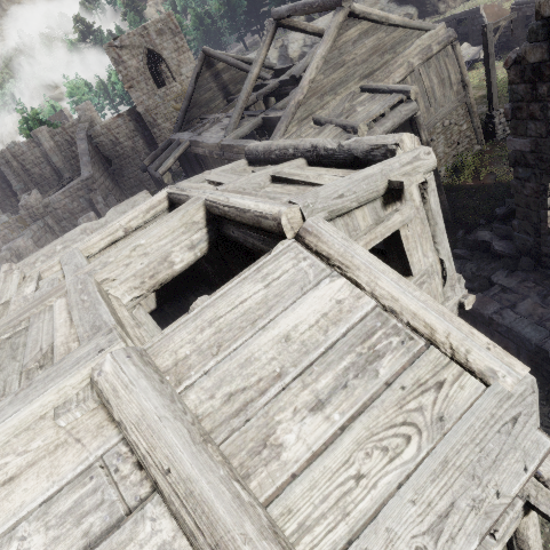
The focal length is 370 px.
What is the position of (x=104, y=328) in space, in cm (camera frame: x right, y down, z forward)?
(-173, 55, 365)

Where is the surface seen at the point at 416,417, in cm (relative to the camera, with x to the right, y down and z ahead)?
(116, 117, 299)

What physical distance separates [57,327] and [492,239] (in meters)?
12.9

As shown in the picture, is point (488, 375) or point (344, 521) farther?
point (488, 375)

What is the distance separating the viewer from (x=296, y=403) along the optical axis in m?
3.13

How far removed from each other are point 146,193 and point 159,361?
284 inches

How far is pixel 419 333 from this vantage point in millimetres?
3435

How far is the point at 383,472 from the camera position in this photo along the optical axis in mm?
2793

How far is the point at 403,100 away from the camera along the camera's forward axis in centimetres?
1228

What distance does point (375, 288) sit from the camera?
3.63m

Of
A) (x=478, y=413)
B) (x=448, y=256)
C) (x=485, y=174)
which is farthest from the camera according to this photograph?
(x=485, y=174)

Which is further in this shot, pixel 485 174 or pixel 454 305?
pixel 485 174

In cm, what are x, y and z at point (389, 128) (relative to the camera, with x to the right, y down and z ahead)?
(371, -474, 1212)

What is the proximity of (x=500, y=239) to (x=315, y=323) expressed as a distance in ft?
37.4

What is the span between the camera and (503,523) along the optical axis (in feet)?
12.2

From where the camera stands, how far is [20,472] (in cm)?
297

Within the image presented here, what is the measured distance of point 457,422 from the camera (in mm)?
2934

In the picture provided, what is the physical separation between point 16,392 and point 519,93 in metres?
11.3

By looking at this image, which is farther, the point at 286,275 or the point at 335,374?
the point at 286,275

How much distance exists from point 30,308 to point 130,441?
3.39 m

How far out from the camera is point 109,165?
1315 inches

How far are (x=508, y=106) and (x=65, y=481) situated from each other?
1139 centimetres

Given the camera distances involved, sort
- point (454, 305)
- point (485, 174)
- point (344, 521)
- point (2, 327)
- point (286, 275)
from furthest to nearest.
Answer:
1. point (485, 174)
2. point (454, 305)
3. point (2, 327)
4. point (286, 275)
5. point (344, 521)
